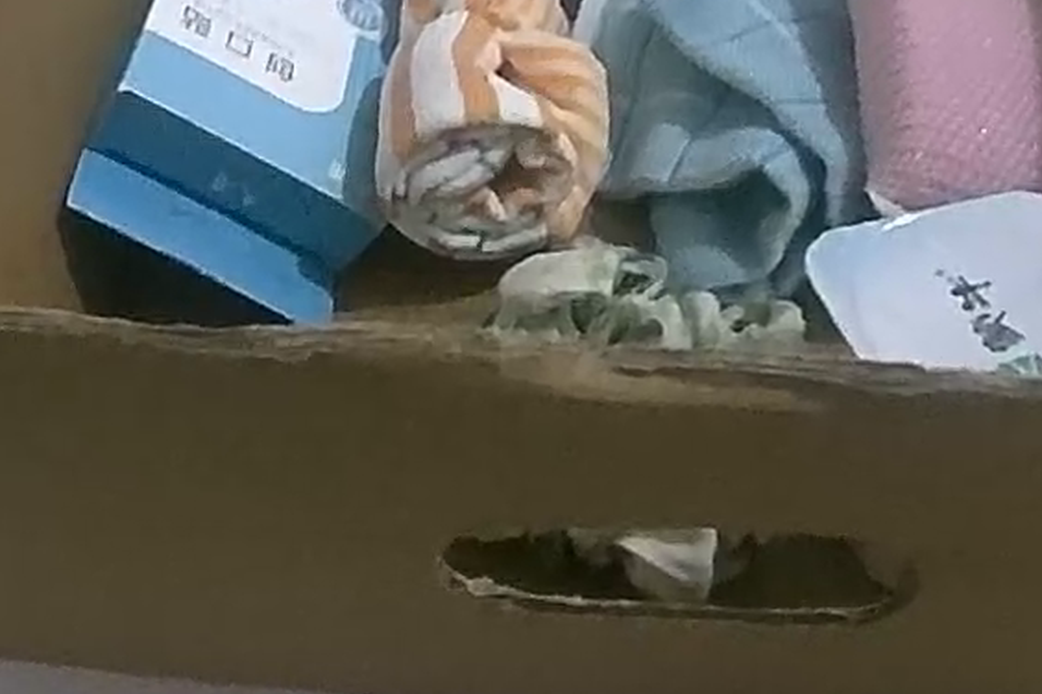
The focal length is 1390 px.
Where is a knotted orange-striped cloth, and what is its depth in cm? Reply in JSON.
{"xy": [492, 63], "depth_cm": 32.2}
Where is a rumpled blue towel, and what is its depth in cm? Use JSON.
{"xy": [728, 82], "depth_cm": 32.7}
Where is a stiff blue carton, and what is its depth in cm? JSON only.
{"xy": [237, 82], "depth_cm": 31.8}
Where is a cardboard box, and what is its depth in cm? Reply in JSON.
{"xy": [662, 506], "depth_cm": 20.4}
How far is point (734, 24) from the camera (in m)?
0.339
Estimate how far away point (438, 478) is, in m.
0.203
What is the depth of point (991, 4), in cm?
32.3
